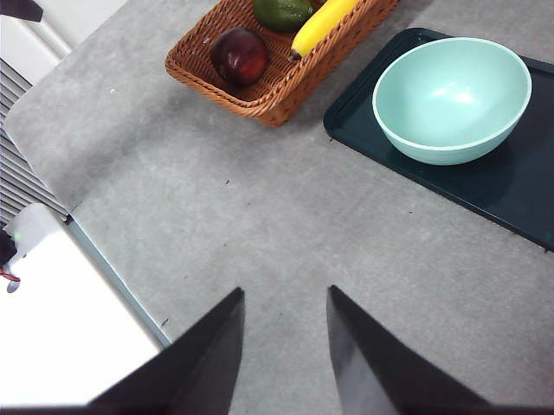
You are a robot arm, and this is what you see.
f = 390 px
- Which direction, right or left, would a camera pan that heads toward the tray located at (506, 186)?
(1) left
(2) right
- 2
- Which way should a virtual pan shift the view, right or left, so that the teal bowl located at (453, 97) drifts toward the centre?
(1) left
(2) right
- 2
